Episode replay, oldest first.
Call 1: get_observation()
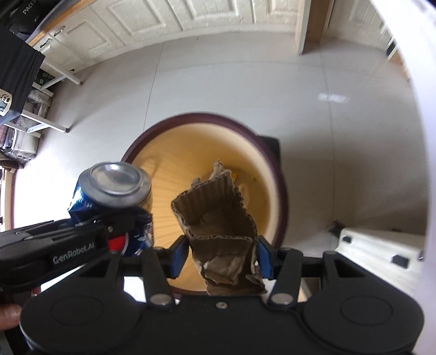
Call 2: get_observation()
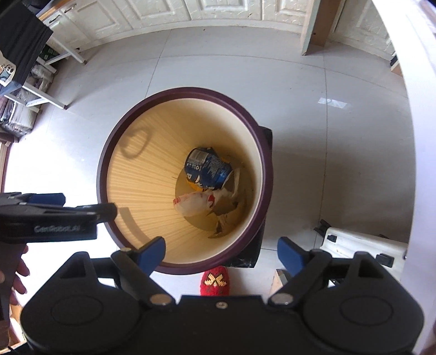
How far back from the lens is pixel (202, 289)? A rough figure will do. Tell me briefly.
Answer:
Pixel (202, 289) sits about 26 in away.
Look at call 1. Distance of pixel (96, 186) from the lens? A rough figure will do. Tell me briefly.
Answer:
It's roughly 6 in from the lens.
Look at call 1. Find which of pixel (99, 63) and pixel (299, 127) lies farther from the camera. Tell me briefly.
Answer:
My answer is pixel (99, 63).
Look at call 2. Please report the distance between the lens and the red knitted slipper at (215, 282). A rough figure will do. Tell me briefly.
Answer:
Approximately 25 in.
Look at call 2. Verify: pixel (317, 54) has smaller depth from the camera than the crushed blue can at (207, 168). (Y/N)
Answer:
N
